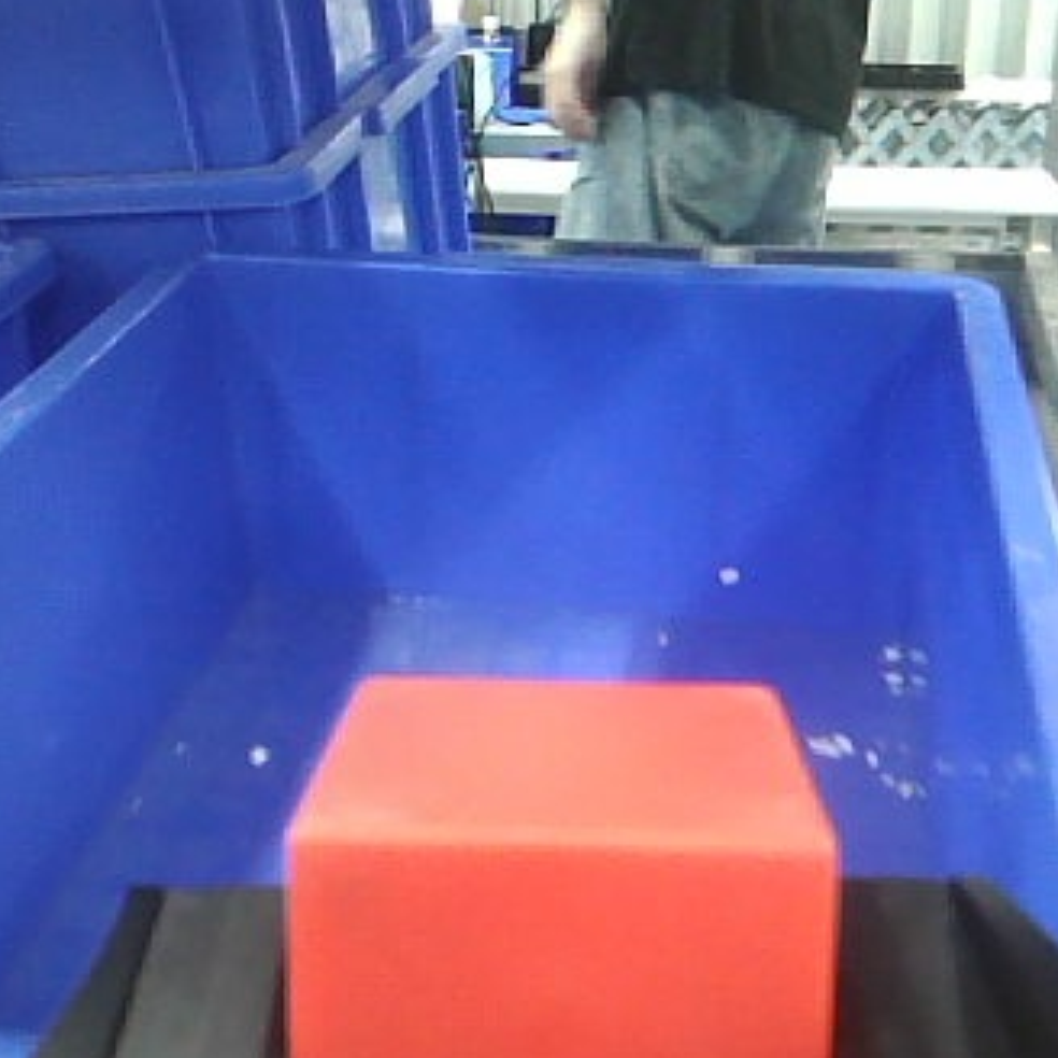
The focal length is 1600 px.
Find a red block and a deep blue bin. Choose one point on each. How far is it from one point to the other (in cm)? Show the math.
Red block: pixel (562, 1004), depth: about 10.1 cm
Deep blue bin: pixel (11, 678), depth: about 53.8 cm
Difference in the image plane: about 18.3 cm
Depth difference = 53.8 - 10.1 = 43.7 cm
Straight-line distance = sqrt(difference in the image plane^2 + depth difference^2) = sqrt(18.3^2 + 43.7^2) = 47.4 cm
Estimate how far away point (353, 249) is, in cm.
77.9
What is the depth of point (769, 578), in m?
0.730
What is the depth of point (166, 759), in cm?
65.2
